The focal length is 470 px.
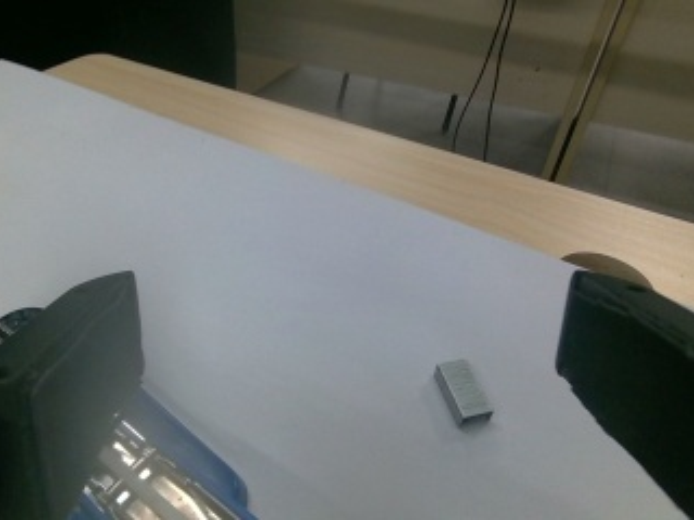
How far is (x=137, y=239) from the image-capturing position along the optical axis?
25.1 centimetres

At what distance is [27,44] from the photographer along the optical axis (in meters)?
0.721

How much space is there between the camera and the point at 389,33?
4.322 feet

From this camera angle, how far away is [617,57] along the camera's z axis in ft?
3.782

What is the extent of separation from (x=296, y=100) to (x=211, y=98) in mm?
1242

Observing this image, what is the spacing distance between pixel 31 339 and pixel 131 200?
0.767 feet

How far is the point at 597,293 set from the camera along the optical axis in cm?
8.5

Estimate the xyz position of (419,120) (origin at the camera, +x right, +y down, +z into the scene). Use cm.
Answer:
(23.5, -45.9, 157.0)

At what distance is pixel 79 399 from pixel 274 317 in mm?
150

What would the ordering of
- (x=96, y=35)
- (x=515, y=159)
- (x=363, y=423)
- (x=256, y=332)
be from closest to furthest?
(x=363, y=423), (x=256, y=332), (x=96, y=35), (x=515, y=159)

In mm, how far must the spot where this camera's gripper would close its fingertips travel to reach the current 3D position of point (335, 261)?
129

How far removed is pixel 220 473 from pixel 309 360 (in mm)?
60

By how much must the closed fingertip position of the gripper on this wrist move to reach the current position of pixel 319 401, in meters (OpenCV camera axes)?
(-0.010, 0.049, 0.072)

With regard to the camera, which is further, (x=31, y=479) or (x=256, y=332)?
(x=256, y=332)

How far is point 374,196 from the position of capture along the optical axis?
28.3cm

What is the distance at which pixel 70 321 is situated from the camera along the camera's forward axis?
0.068m

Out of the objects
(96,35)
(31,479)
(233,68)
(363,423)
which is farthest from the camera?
(233,68)

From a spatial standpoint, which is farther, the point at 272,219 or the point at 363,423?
the point at 272,219

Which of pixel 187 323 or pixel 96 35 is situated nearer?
pixel 187 323

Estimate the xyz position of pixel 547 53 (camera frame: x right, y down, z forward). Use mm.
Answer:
(493, -512, 1202)

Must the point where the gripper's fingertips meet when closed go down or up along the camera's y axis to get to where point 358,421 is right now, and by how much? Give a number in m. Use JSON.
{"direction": "down", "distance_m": 0.055}

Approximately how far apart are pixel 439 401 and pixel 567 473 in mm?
48

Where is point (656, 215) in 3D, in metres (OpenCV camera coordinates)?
(0.194, -0.028, 0.312)

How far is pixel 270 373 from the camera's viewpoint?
193 mm

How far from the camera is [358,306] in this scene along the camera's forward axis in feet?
0.725

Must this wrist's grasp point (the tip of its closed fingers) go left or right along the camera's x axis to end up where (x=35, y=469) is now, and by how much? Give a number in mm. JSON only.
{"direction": "left", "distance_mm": 38}
